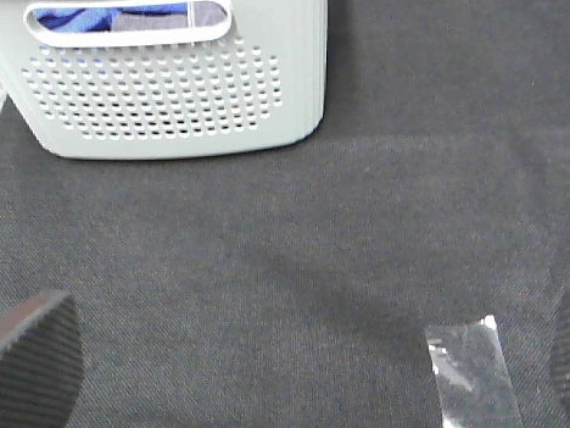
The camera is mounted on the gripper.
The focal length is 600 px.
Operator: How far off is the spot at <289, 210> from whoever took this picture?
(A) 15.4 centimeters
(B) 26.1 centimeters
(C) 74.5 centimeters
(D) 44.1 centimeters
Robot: (D) 44.1 centimeters
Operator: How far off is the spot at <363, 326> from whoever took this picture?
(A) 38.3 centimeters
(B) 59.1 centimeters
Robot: (A) 38.3 centimeters
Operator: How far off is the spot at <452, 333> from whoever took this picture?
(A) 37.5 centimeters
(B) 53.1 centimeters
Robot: (A) 37.5 centimeters
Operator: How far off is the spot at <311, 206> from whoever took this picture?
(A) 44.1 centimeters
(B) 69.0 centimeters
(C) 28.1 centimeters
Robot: (A) 44.1 centimeters
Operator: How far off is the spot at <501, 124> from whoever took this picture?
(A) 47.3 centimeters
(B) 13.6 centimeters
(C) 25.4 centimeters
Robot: (A) 47.3 centimeters
